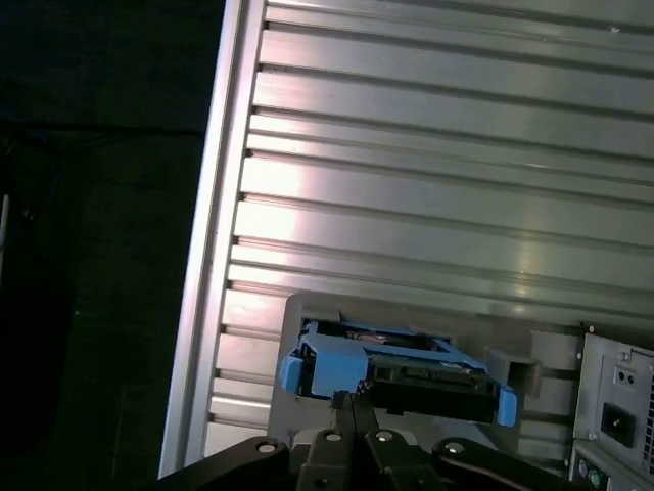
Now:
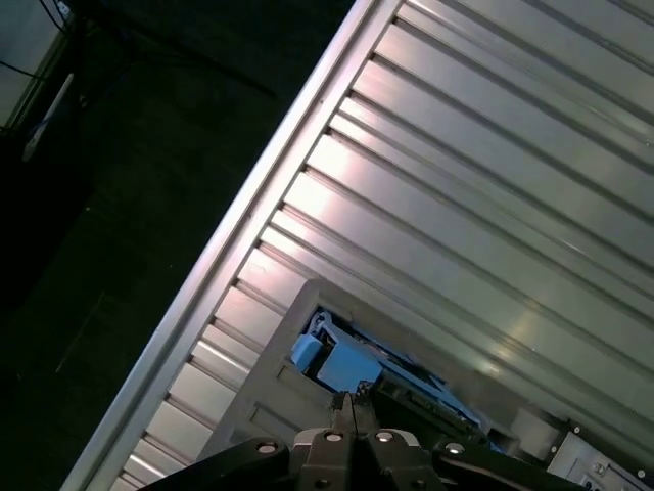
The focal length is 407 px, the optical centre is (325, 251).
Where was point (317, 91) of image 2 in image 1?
[222, 120]
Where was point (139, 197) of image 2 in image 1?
[120, 282]
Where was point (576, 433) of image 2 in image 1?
[592, 332]
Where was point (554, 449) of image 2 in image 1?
[579, 355]
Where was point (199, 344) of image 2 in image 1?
[214, 400]
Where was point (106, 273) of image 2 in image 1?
[119, 365]
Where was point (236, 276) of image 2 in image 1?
[221, 323]
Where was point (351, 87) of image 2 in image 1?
[252, 104]
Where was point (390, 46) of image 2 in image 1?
[273, 51]
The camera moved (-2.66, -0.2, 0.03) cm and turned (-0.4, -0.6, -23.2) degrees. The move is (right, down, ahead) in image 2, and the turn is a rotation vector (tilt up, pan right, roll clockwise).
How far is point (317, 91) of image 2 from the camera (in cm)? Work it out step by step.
In image 1: (222, 120)
Lens distortion: small
Corrected for the turn = (222, 120) rotated by (0.4, 0.6, 23.2) degrees = (287, 88)
Disparity in x = 287 - 317 = -30 px
Pixels from centre = 287 - 325 = -38 px
Depth = (focal length × move right - pixels from centre × move ahead) / disparity = (407 × (-2.66) - (-38) × 0.03) / (-30) = (-1082.62 - (-1.14)) / (-30) = -1081.48 / (-30) = 36.0 cm
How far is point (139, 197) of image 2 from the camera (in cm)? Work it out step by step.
In image 1: (120, 282)
Lens distortion: small
Corrected for the turn = (120, 282) rotated by (0.4, 0.6, 23.2) degrees = (130, 197)
Disparity in x = 130 - 139 = -9 px, too small to triangulate
Depth by eye ≈ 116.1 cm
